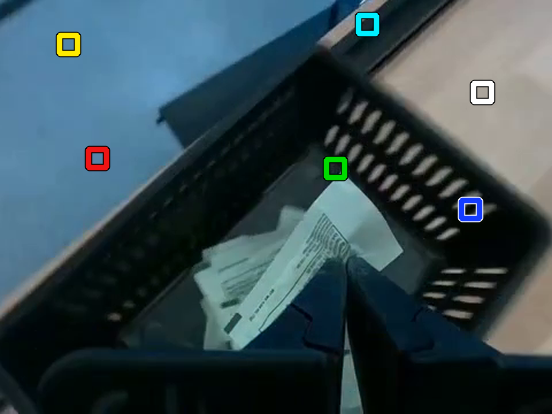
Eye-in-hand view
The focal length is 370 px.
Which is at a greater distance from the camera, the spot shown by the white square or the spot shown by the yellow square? The spot shown by the yellow square is the farther one.
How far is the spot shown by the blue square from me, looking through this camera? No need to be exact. It's roughly 14 cm from the lens.
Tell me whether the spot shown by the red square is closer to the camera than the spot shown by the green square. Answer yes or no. No
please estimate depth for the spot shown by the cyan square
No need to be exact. Somewhere near 19 cm.
